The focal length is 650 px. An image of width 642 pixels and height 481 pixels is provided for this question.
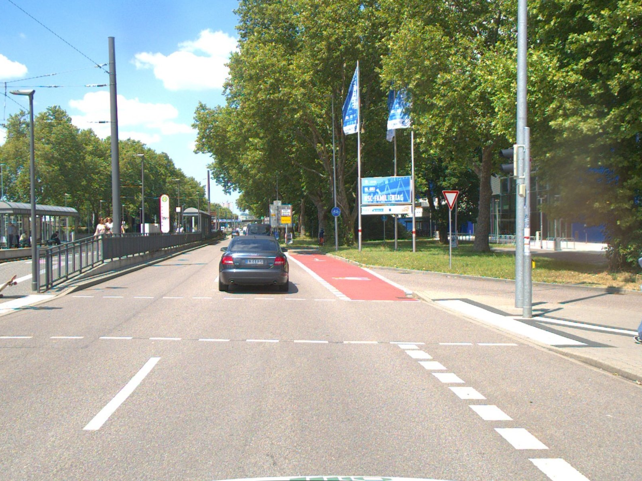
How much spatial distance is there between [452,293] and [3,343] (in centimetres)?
1099

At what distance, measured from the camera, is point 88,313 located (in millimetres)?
11641

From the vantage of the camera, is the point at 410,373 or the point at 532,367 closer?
the point at 410,373

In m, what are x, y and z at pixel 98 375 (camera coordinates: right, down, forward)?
(-2.29, 1.33, 6.64)

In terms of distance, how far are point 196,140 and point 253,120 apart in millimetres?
25420

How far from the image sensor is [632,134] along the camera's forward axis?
2333 cm

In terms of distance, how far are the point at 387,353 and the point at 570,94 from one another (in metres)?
17.1

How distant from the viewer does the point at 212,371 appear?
23.0ft

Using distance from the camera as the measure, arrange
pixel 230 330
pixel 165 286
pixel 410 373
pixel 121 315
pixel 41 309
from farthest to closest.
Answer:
pixel 165 286 → pixel 41 309 → pixel 121 315 → pixel 230 330 → pixel 410 373

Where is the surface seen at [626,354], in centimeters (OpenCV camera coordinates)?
(385, 137, 824)

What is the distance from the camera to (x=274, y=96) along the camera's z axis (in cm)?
3884

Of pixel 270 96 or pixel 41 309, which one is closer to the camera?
pixel 41 309

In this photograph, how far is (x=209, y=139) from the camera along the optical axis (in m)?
65.0

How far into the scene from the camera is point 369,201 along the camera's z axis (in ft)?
128

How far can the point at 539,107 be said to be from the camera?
846 inches

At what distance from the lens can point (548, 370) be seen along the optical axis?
7502 mm

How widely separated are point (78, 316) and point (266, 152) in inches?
1454

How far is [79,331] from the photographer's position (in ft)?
31.8

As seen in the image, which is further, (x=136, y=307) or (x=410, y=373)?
(x=136, y=307)

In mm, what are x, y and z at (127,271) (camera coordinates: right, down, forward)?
(-6856, 1034, 22797)

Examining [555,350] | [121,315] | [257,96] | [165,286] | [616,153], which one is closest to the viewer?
[555,350]

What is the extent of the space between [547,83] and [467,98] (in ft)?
28.9

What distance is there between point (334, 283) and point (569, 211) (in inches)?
359
